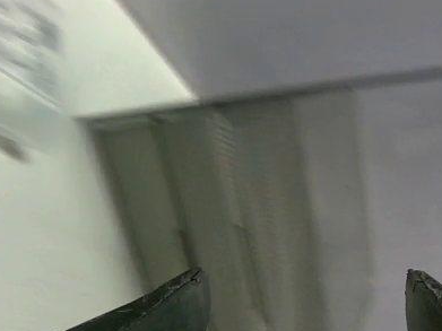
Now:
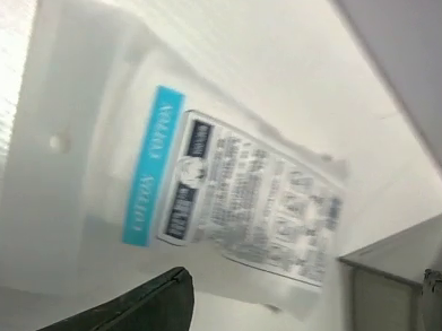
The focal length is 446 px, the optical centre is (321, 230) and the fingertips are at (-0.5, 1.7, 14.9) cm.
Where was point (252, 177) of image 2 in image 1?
out of view
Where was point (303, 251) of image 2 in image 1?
[24, 55]
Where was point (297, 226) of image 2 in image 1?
[8, 23]
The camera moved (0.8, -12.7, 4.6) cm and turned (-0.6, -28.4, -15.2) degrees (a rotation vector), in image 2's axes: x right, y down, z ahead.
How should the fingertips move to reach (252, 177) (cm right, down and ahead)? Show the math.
Match in image 1: out of view, so can't triangulate
Depth by eye ≈ 19.4 cm
Right of the camera = (x − centre x) × depth / focal length = (252 − 321) × 19.4 / 446 = -3.0 cm
Down from the camera = (y − centre y) × depth / focal length = (177 − 230) × 19.4 / 446 = -2.3 cm
Offset = (right, down, depth) − fingertips = (-3.0, -2.3, 19.4) − (-0.5, 1.7, 14.9) = (-2.5, -4.0, 4.5) cm
Is that point where the fingertips would close? no
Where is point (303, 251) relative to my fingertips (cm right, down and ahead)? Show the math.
Match in image 1: (24, 55)
Lens distortion: small
Corrected for the turn = (24, 55) rotated by (0.6, 28.4, 15.2) degrees = (323, 41)
Shift in y = 41 − 251 = -210 px
Pixels from centre = 41 − 230 = -189 px
Depth = (focal length × move down − pixels from centre × move ahead) / shift = (446 × (-12.7) − (-189) × 4.6) / (-210) = (-5664.2 − (-869.4)) / (-210) = -4794.8 / (-210) = 22.8 cm
Right of the camera = (x − centre x) × depth / focal length = (303 − 321) × 22.8 / 446 = -0.9 cm
Down from the camera = (y − centre y) × depth / focal length = (251 − 230) × 22.8 / 446 = 1.1 cm
Offset = (right, down, depth) − fingertips = (-0.9, 1.1, 22.8) − (-0.5, 1.7, 14.9) = (-0.4, -0.6, 7.9) cm
Is that point where the fingertips would close? no
